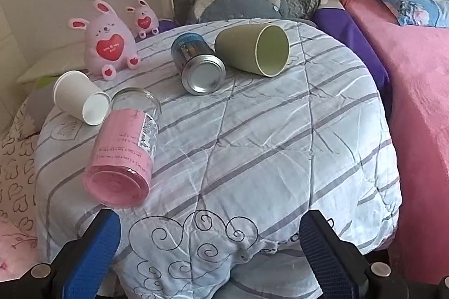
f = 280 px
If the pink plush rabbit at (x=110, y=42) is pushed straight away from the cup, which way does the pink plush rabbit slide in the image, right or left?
Left.

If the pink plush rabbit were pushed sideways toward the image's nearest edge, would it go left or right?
Left.

